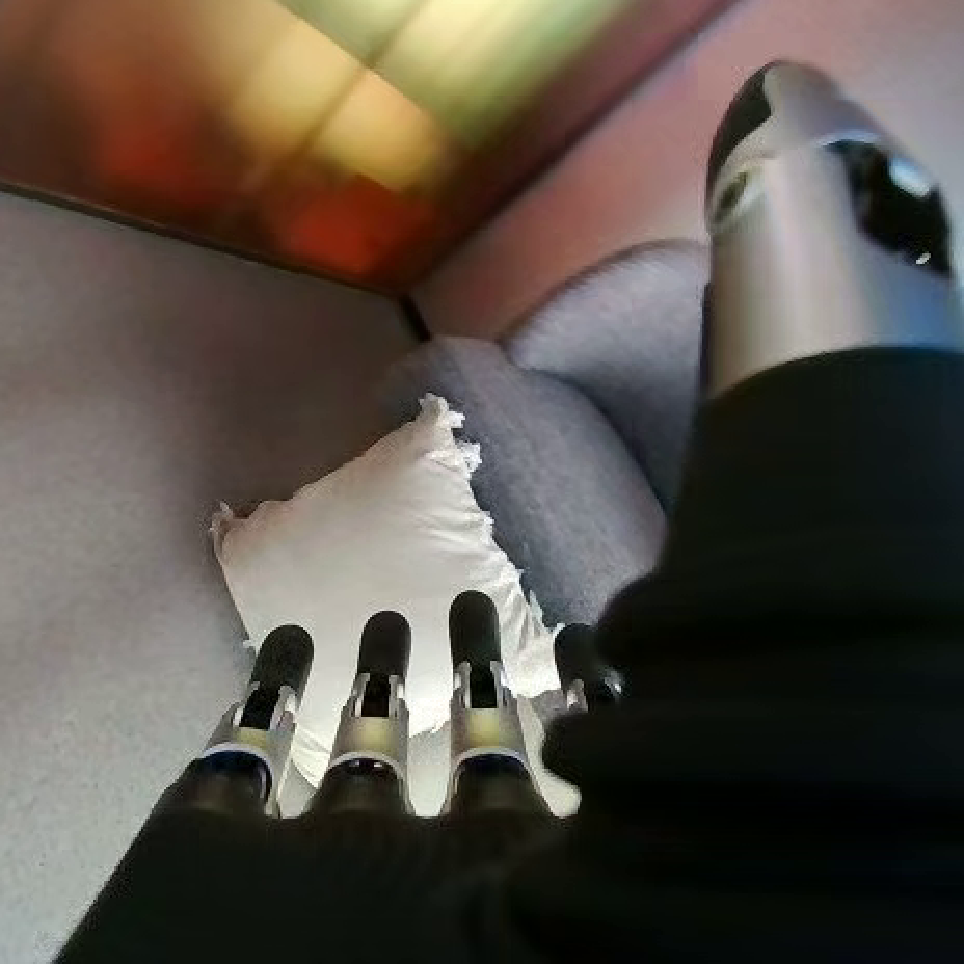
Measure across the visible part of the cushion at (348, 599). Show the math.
Physical size ≈ 32.9 cm
Edges: (249, 640), (493, 541)
Size in the image = √((493 - 249)² + (640 - 541)²) = 263 px
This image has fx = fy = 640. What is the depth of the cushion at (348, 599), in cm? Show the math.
Distance from the camera = focal length × physical size / size in the image = 640 × 32.9 / 263 = 80.1 cm
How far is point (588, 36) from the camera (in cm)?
118.6
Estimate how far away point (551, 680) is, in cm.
75.7
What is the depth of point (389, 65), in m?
1.042
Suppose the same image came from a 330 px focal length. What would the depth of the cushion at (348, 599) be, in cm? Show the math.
Distance from the camera = focal length × physical size / size in the image = 330 × 32.9 / 263 = 41.3 cm
